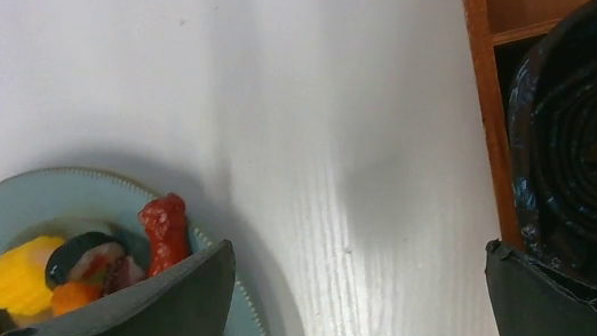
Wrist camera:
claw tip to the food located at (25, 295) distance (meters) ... 0.180
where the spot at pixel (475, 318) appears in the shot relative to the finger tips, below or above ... below
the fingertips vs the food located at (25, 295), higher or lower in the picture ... higher
